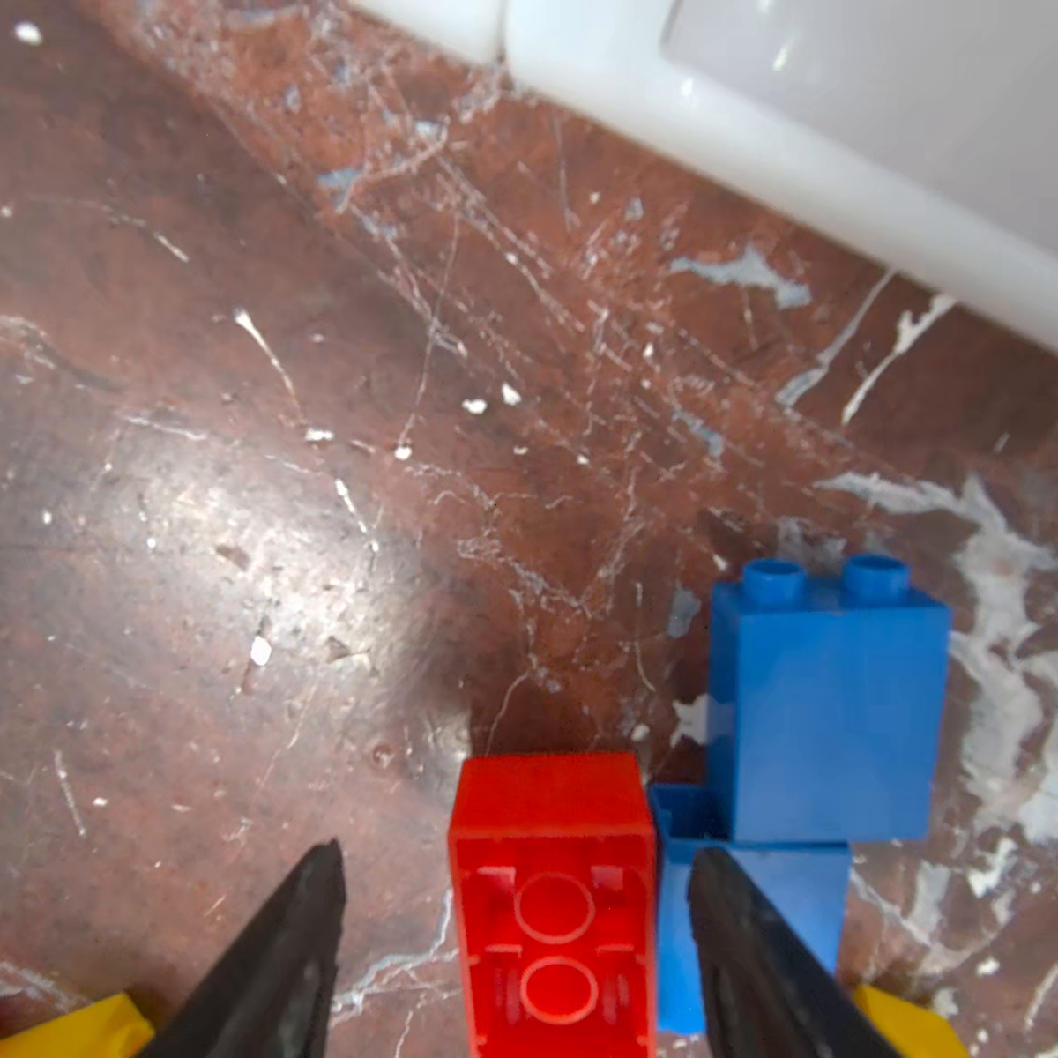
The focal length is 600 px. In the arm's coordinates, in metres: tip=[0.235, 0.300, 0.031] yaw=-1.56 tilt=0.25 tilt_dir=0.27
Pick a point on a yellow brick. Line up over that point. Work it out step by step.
Yellow brick: at (98, 1023)
Going straight down, the gripper lands at: (502, 868)
Error right in the picture ≈ -0.088 m
Error up in the picture ≈ -0.055 m
Picture right, in the arm's axes = (cos(yaw), sin(yaw)) = (cos(-1.56), sin(-1.56)) = (0.011, -1.000)
Picture up, in the arm's axes = (-sin(yaw), cos(yaw)) = (1.000, 0.011)
Move = error right × picture right + error up × picture up = -0.088 × (0.011, -1.000) + (-0.055) × (1.000, 0.011) = (-0.056, 0.087) m
New position = tip + move = (0.235, 0.300) + (-0.056, 0.087) = (0.179, 0.387) m
Length of the move = √((-0.056)² + 0.087²) = 0.103 m
Lined up to begin with (within 0.02 m)? 0.103 ≥ 0.02, so no
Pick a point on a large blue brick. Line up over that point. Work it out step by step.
Large blue brick: at (826, 651)
Going straight down, the gripper lands at: (502, 868)
Error right in the picture ≈ 0.049 m
Error up in the picture ≈ 0.033 m
Picture right, in the arm's axes = (cos(yaw), sin(yaw)) = (cos(-1.56), sin(-1.56)) = (0.011, -1.000)
Picture up, in the arm's axes = (-sin(yaw), cos(yaw)) = (1.000, 0.011)
Move = error right × picture right + error up × picture up = 0.049 × (0.011, -1.000) + 0.033 × (1.000, 0.011) = (0.034, -0.049) m
New position = tip + move = (0.235, 0.300) + (0.034, -0.049) = (0.269, 0.251) m
Length of the move = √(0.034² + (-0.049)²) = 0.060 m
Lined up to begin with (within 0.02 m)? 0.060 ≥ 0.02, so no
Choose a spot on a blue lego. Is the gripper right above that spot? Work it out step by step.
Blue lego: at (797, 875)
Going straight down, the gripper lands at: (502, 868)
Error right in the picture ≈ 0.050 m
Error up in the picture ≈ -0.005 m
Picture right, in the arm's axes = (cos(yaw), sin(yaw)) = (cos(-1.56), sin(-1.56)) = (0.011, -1.000)
Picture up, in the arm's axes = (-sin(yaw), cos(yaw)) = (1.000, 0.011)
Move = error right × picture right + error up × picture up = 0.050 × (0.011, -1.000) + (-0.005) × (1.000, 0.011) = (-0.004, -0.050) m
New position = tip + move = (0.235, 0.300) + (-0.004, -0.050) = (0.231, 0.250) m
Length of the move = √((-0.004)² + (-0.050)²) = 0.050 m
Lined up (within 0.02 m)? 0.050 ≥ 0.02, so no
